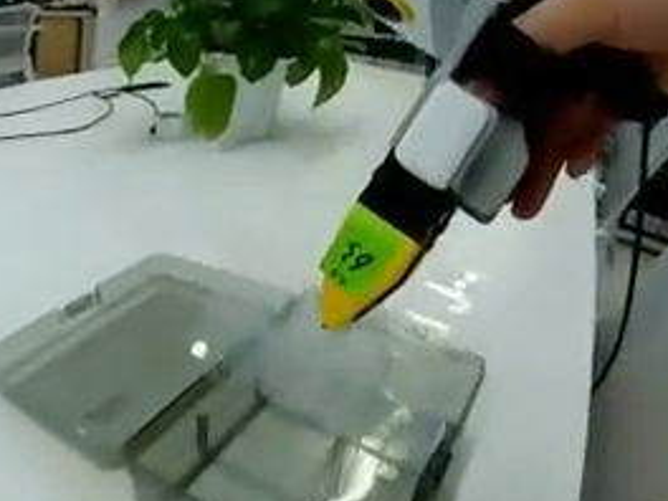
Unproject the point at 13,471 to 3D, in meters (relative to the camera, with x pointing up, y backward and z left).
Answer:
(-0.106, -0.212, 0.160)

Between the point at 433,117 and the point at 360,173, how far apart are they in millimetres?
533

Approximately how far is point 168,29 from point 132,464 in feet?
1.981

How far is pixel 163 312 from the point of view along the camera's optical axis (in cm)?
32.0

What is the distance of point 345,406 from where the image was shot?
29.7 cm

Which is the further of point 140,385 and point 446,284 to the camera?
point 446,284

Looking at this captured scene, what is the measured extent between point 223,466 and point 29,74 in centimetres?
311.4

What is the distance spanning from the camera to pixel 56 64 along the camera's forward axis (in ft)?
13.367

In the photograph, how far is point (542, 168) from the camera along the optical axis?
0.202 metres

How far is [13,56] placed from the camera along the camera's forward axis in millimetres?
2467

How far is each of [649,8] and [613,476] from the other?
260mm

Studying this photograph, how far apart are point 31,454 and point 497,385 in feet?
0.936

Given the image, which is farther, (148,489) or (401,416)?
(401,416)

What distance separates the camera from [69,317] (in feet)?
0.947

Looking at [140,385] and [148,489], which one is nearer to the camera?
[148,489]

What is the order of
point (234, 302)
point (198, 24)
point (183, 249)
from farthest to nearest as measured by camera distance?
point (198, 24), point (183, 249), point (234, 302)

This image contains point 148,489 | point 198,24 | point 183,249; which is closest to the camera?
point 148,489

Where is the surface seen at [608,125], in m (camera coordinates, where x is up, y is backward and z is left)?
(0.056, -0.203, -0.117)

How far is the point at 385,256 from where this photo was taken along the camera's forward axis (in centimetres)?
17.8

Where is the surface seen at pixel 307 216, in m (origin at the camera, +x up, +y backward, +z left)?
(0.035, -0.541, 0.027)

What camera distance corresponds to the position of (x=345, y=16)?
2.239ft

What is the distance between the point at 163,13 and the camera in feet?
2.186

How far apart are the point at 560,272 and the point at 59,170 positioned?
1.884 feet
